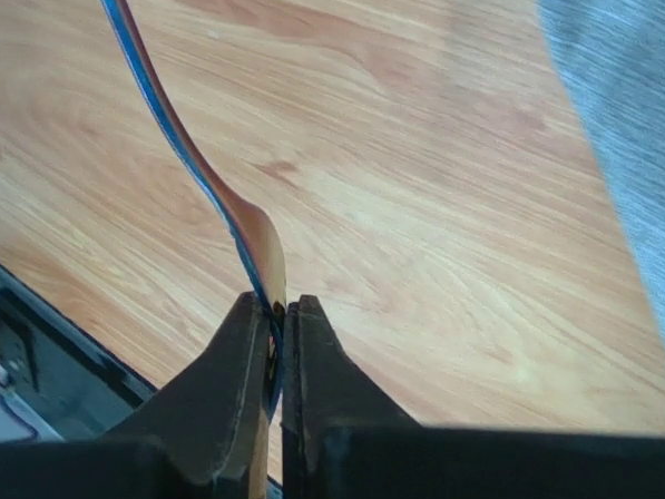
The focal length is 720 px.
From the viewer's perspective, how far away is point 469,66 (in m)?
0.217

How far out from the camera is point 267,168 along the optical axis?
294 mm

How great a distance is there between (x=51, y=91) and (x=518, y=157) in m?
0.264

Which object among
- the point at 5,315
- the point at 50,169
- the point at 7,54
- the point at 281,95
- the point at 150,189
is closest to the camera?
the point at 281,95

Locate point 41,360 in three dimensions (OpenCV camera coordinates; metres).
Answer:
(-0.233, 0.088, 0.559)

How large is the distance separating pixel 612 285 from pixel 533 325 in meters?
0.033

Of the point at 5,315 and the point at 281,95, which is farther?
the point at 5,315

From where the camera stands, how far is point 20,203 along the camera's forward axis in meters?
0.463

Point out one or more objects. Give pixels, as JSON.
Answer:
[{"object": "handle", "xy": [124, 20]}]

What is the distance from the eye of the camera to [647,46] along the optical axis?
18.3 centimetres

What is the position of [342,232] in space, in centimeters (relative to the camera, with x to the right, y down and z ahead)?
(0.3, -0.7, 28.4)

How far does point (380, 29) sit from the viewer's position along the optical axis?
23.0cm

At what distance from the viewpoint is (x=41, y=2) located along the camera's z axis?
341 millimetres

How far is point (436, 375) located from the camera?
288 millimetres

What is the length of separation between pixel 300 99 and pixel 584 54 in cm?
10.6

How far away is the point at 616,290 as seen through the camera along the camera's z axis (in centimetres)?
22.2

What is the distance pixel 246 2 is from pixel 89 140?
0.507 feet

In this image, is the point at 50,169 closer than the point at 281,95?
No
